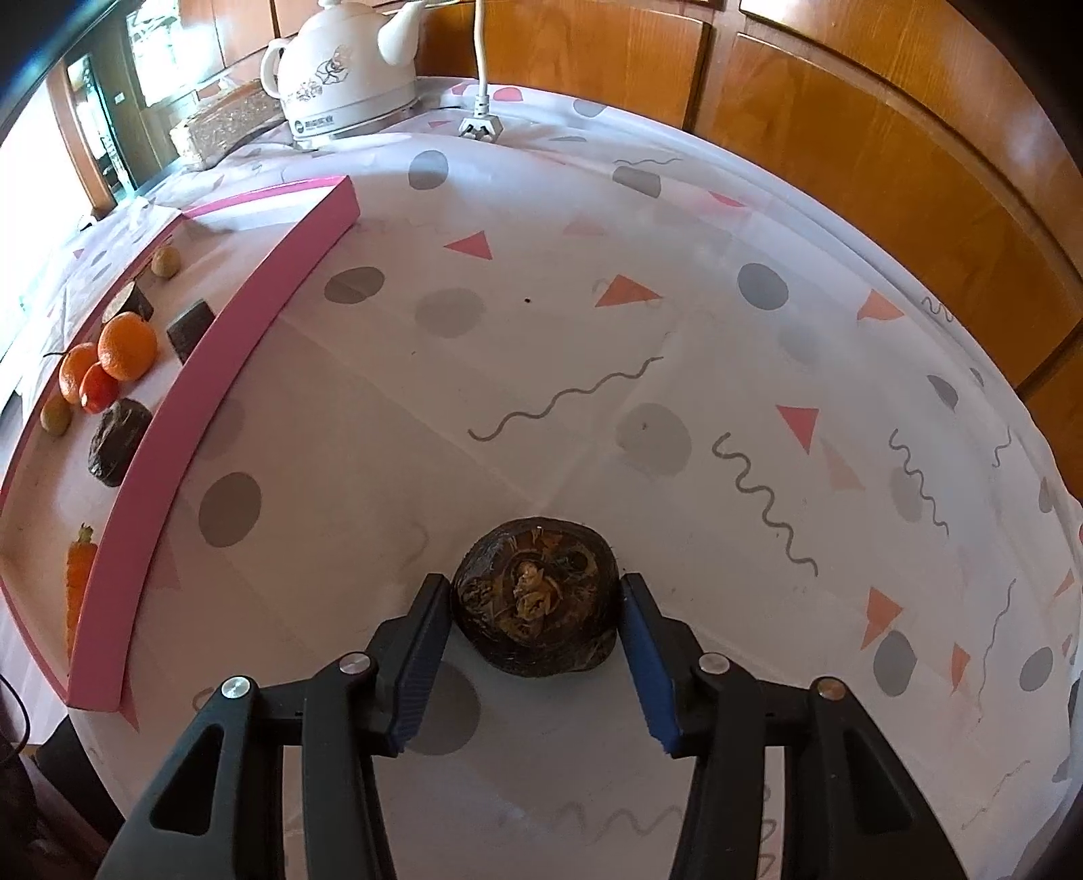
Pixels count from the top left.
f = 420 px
Measured from the camera, the dark brown lumpy fruit @ (535, 597) is ten centimetres away.
Measured across, the dark brown lumpy fruit @ (535, 597) comes to five centimetres.
